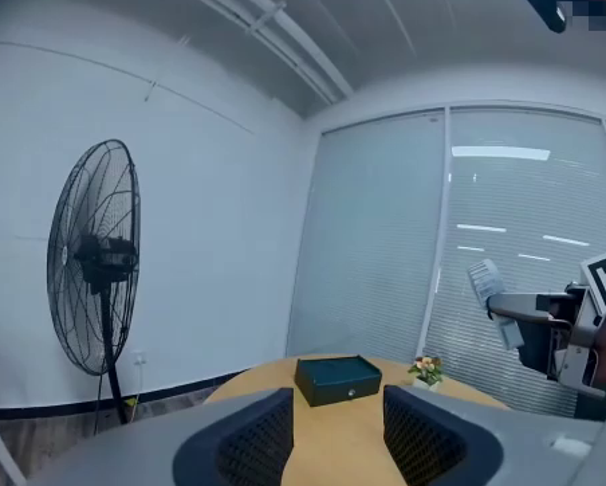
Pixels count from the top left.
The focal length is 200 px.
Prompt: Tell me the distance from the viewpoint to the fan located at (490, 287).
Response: 18.9 centimeters

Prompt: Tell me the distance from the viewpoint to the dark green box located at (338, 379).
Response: 48.5 centimeters

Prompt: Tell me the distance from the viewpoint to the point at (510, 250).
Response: 74.5 centimeters

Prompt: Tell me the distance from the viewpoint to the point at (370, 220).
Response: 137.1 centimeters

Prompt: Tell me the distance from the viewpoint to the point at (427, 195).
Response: 113.3 centimeters

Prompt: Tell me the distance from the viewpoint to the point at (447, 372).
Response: 80.4 centimeters

